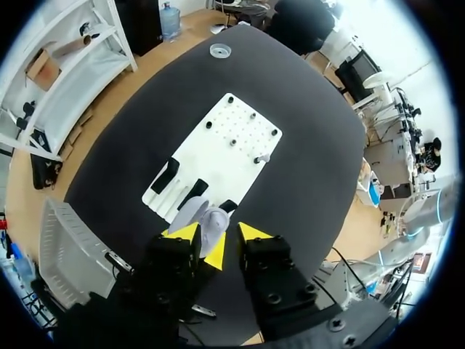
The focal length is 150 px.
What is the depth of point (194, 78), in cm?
32.2
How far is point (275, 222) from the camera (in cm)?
30.4
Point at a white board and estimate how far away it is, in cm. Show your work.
Pixel: (207, 156)
Endpoints: (182, 143), (246, 193)
Size in pixels = √((246 - 182)² + (193 - 143)²) = 81 px
Physical size ≈ 15.8 cm
Distance from the camera = focal length · physical size / size in pixels = 150 · 15.8 / 81 = 29.3 cm
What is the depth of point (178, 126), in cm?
30.0
